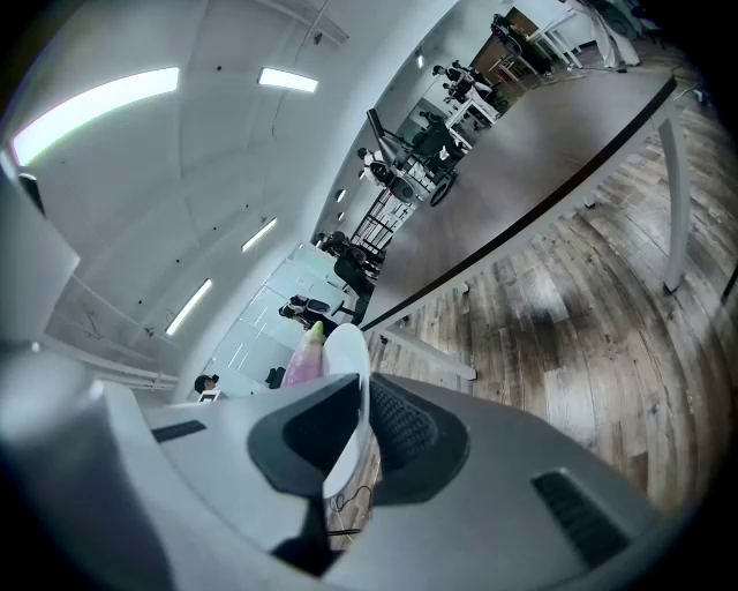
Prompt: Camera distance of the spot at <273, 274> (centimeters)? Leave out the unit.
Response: 452.4

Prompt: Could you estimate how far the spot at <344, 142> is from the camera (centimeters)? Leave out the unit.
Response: 318.1

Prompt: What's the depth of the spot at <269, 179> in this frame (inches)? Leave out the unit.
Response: 147.4

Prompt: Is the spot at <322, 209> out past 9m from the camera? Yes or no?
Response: No.

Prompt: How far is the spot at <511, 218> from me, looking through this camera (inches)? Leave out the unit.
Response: 10.8

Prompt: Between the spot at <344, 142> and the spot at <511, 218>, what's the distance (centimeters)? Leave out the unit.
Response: 437.8

